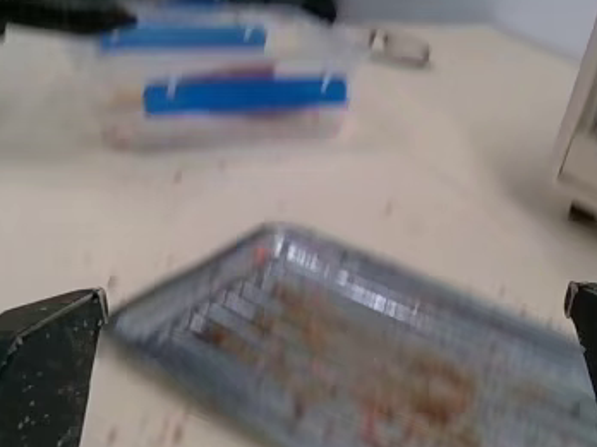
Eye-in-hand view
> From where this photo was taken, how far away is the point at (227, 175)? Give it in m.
~0.482 metres
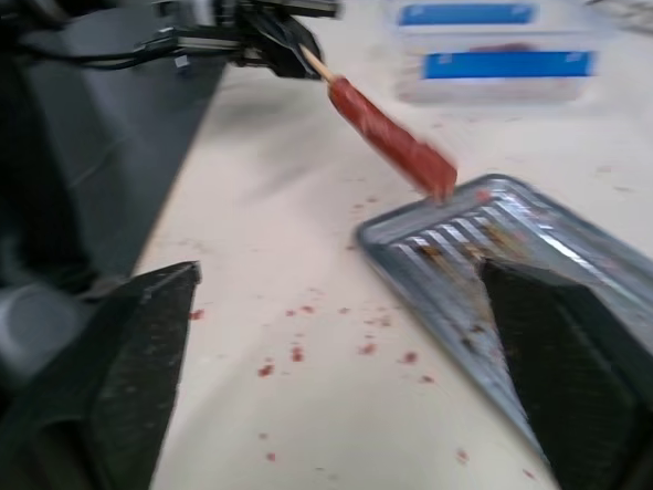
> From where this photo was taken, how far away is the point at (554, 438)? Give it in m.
~0.072 metres
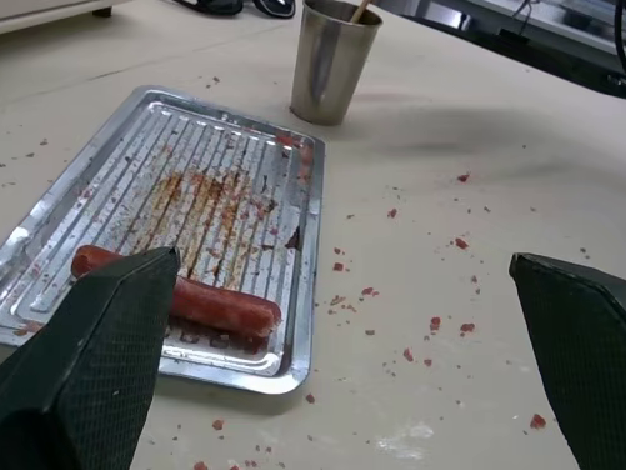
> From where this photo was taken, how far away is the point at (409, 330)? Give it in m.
~0.229 metres
